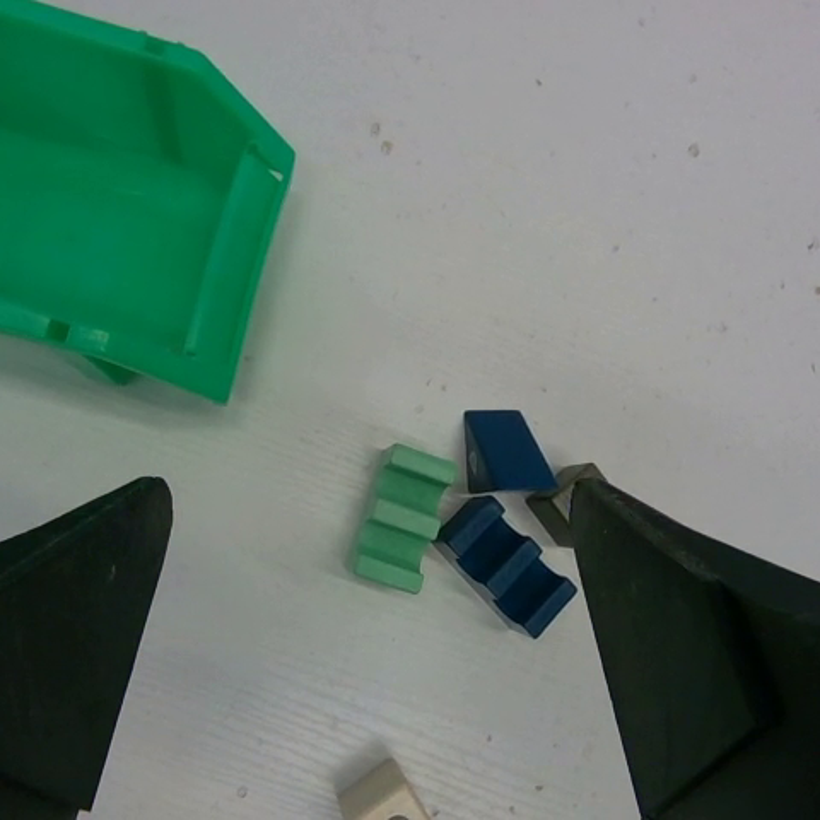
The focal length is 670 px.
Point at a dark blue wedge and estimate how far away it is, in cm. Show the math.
Location: (506, 450)
Edge pixels: (465, 452), (540, 452)
Apparent size = 540 - 465 = 75 px
Physical size ≈ 3.5 cm
Distance = focal length * physical size / apparent size = 670 * 3.5 / 75 = 31.3 cm
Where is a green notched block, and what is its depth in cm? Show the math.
Location: (400, 516)
Edge pixels: (383, 583), (423, 454)
Apparent size = sqrt((423 - 383)^2 + (583 - 454)^2) = 135 px
Physical size ≈ 5.8 cm
Distance = focal length * physical size / apparent size = 670 * 5.8 / 135 = 28.8 cm
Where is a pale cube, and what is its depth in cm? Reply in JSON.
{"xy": [385, 795], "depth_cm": 27.0}
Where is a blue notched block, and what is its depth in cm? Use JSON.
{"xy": [506, 564], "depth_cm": 29.2}
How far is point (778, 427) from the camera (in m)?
0.365
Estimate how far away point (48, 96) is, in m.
0.277
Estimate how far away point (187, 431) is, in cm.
30.3
